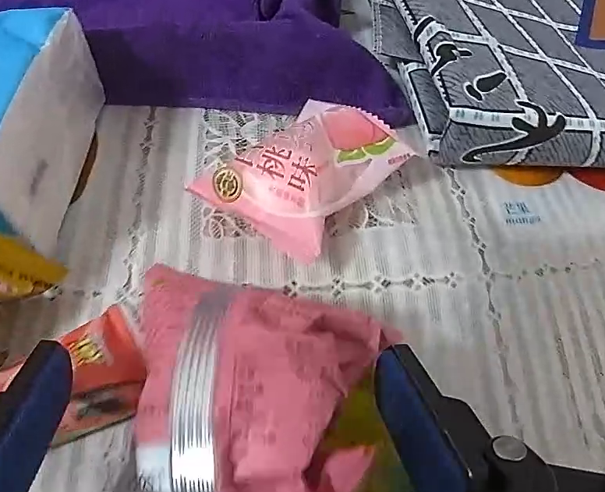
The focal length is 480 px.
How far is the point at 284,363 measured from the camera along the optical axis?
0.100m

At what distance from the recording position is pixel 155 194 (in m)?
0.170

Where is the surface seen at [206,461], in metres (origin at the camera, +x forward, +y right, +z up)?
(0.087, -0.018, -0.043)

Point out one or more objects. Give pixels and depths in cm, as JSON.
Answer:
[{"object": "folded grey checked cloth", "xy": [526, 5], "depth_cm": 22.6}, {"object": "pink peach pack", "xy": [292, 177], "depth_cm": 14.7}, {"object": "crumpled pink bag", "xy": [277, 442], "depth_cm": 9.1}]

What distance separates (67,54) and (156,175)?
0.057 meters

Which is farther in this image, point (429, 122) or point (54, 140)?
point (429, 122)

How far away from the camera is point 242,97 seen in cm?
19.1

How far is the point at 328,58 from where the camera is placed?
181mm

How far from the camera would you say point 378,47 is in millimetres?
206

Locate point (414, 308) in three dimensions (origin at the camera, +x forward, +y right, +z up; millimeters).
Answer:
(153, 37, -20)

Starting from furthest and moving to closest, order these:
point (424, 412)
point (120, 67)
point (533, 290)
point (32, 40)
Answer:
point (120, 67)
point (533, 290)
point (32, 40)
point (424, 412)

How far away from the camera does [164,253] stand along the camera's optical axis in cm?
15.7

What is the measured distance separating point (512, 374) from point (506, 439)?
0.071 meters

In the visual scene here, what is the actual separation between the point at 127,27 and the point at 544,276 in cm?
18.6

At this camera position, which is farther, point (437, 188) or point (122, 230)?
point (437, 188)

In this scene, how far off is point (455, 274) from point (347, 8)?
17.1 centimetres

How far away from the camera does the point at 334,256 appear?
16.1 centimetres

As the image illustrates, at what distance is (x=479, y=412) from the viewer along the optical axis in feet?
0.444
